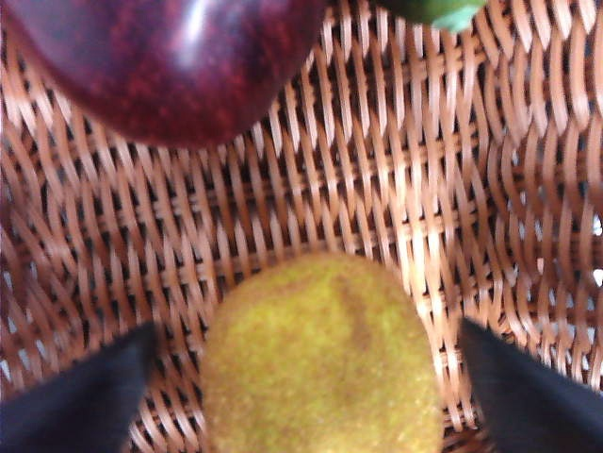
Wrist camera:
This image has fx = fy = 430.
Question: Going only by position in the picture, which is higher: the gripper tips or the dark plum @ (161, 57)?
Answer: The dark plum @ (161, 57).

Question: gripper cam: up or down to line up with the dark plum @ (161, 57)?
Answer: Up.

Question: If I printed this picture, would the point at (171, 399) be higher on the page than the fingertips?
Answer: No.

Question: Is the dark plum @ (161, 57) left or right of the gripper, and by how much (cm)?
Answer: Left by 2.5 centimetres.

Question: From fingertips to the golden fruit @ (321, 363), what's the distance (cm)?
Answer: Approximately 3.6 centimetres.

